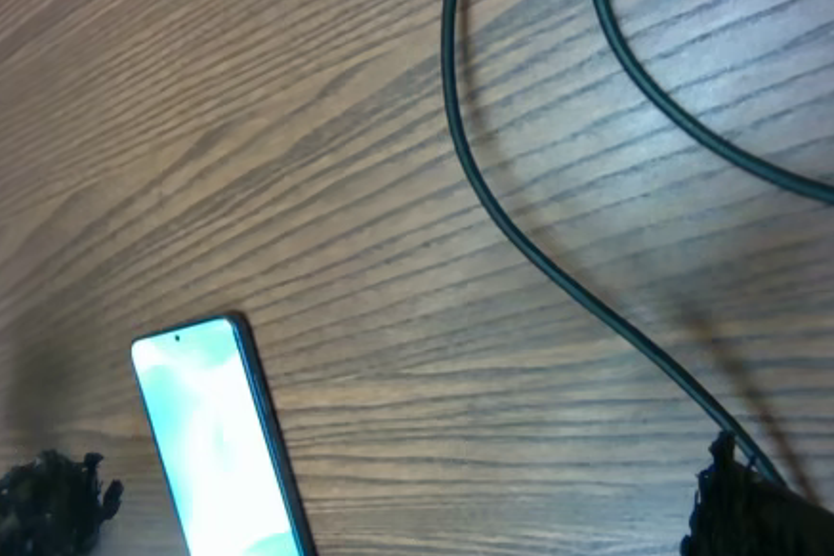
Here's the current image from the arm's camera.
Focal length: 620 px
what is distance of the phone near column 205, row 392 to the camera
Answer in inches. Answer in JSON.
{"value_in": 11.3}

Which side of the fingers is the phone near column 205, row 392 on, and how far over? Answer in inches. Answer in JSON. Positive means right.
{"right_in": -3.6}

